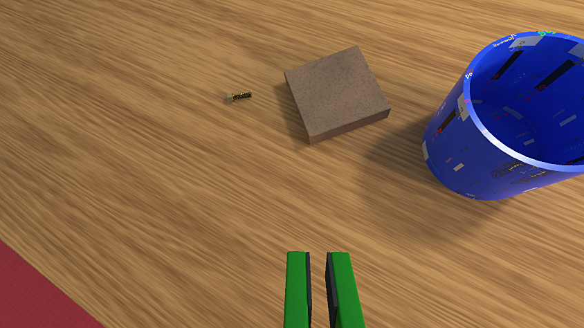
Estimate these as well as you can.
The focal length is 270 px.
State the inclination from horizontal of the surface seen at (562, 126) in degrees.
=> 89
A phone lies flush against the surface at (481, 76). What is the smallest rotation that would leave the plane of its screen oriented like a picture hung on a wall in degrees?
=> 1
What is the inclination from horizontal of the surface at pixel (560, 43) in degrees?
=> 90
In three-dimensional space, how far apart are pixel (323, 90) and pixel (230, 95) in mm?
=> 104
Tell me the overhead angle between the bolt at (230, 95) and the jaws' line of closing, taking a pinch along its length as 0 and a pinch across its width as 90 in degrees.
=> 5
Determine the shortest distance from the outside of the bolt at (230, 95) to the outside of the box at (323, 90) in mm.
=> 41
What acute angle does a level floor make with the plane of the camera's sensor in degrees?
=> 20
